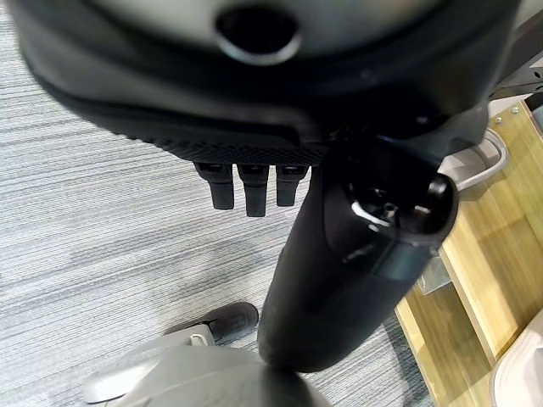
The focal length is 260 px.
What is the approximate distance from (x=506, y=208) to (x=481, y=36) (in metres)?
0.539

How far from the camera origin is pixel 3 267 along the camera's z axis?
1.510 feet

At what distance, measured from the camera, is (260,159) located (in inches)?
3.20

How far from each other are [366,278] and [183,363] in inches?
5.33

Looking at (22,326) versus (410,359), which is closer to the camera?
(22,326)

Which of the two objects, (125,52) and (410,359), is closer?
(125,52)

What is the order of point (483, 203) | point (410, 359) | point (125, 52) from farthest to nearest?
point (410, 359)
point (483, 203)
point (125, 52)

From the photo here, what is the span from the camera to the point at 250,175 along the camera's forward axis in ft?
0.404

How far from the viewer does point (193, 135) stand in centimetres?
6.2

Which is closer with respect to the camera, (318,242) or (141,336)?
(318,242)

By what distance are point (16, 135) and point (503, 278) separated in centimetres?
92.8

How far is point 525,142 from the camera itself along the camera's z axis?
45.4 centimetres

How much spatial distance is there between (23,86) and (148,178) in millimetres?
314

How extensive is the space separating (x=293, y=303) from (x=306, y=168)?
6.2 centimetres

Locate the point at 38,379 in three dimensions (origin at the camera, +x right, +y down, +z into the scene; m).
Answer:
(-0.434, 0.292, 0.445)

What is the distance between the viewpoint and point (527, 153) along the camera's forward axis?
17.89 inches

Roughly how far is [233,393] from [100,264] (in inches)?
20.96

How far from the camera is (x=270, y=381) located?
0.096m

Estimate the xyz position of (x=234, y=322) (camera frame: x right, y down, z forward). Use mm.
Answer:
(-102, 224, 530)

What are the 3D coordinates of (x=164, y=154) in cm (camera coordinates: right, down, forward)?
(-26.5, -13.1, 57.0)

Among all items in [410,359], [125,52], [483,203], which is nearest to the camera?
[125,52]

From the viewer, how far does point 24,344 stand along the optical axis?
448 mm

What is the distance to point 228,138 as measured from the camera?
64 mm
